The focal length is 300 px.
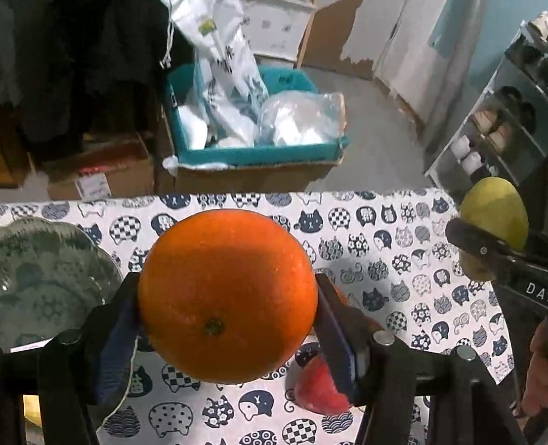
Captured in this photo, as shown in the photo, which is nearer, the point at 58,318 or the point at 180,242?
the point at 180,242

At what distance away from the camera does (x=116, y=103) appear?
1.751ft

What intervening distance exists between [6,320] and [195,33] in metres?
0.489

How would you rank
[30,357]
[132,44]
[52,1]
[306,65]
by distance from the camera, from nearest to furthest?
[30,357] < [52,1] < [132,44] < [306,65]

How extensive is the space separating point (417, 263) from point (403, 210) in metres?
0.098

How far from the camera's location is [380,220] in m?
0.484

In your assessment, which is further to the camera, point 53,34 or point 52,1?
point 53,34

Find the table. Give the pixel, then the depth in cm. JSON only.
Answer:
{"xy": [400, 260], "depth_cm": 47.1}

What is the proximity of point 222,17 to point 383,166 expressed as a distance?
0.995 metres

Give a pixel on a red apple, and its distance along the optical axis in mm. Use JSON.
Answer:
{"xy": [313, 388], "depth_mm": 266}

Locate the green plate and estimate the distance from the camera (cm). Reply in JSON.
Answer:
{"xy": [29, 294], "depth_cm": 26.1}

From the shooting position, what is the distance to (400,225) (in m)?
0.500

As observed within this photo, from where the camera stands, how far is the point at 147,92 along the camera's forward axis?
1.733 ft

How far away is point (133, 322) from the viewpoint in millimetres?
90

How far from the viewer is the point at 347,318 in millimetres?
91

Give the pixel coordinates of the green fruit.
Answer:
(496,210)

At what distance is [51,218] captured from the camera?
0.996ft

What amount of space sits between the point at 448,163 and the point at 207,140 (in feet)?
3.829

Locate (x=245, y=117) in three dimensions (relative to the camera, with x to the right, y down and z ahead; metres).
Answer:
(-0.053, -0.205, 0.568)

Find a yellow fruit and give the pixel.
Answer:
(31, 410)

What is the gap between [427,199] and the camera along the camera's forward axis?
0.547 m

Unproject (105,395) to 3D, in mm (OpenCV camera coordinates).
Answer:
(-41, 47, 61)
